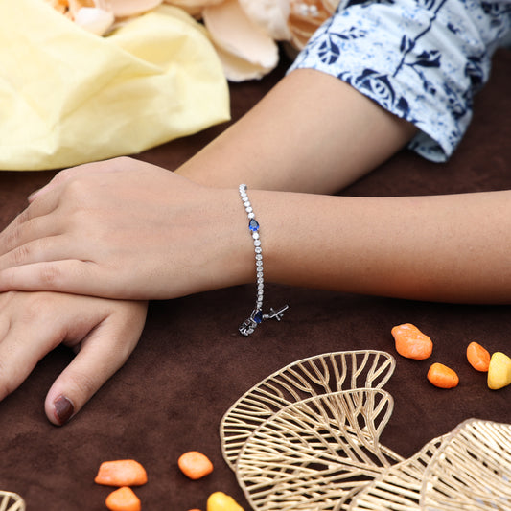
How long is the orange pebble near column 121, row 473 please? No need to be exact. 2 cm
